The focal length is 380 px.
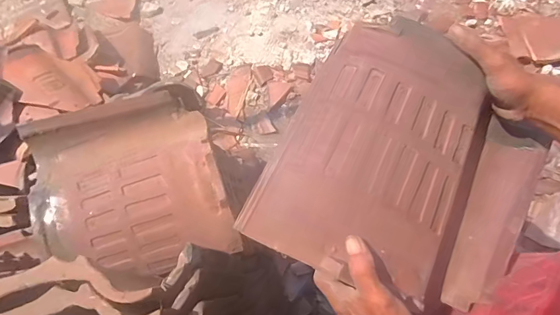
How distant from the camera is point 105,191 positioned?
64.3 cm

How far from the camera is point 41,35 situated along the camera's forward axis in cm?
159.2

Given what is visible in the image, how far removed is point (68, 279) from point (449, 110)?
47.3cm

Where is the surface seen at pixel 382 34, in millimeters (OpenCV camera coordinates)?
(123, -148, 454)

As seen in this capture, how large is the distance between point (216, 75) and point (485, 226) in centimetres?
130.5

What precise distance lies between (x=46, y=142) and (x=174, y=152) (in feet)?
0.759

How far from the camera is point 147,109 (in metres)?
0.703

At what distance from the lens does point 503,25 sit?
165.7 cm

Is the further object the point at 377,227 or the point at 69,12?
the point at 69,12

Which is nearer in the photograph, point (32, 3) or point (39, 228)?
point (39, 228)

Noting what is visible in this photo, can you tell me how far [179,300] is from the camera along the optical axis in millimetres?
433

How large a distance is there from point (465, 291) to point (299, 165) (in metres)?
0.275

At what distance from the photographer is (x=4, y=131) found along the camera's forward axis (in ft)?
4.225

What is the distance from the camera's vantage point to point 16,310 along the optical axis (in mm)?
414

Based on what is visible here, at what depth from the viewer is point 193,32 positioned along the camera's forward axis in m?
1.749

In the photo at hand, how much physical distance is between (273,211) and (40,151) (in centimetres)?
50.3

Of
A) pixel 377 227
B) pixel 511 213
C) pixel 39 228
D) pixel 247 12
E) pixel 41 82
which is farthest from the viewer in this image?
pixel 247 12

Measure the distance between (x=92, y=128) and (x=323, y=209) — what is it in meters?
0.495

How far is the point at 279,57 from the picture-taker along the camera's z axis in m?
1.630

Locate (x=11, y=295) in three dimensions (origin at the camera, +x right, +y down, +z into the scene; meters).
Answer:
(-0.291, 0.150, 0.419)

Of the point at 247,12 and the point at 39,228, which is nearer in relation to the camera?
the point at 39,228

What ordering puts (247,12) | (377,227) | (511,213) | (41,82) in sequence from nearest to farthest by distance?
(377,227), (511,213), (41,82), (247,12)

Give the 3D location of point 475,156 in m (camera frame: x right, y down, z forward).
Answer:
(0.263, -0.002, 0.508)
